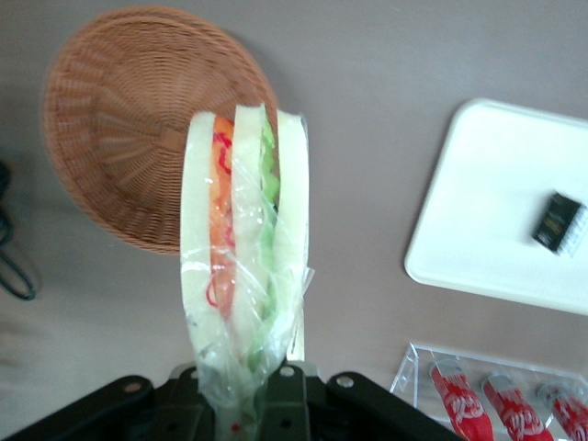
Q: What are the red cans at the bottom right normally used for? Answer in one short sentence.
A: They hold a soft drink for people to drink.
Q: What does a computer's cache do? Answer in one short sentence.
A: It keeps frequently used data close at hand so it can be reached faster.
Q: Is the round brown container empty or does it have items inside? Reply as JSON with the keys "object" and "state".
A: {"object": "round brown container", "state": "empty"}
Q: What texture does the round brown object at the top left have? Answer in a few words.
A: Woven, like wicker
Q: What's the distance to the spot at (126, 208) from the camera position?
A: 49.2cm
